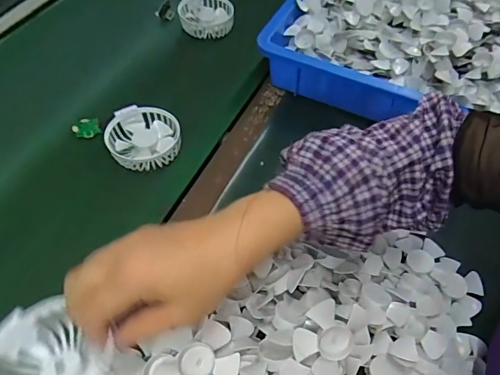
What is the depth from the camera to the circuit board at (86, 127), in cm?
54.2
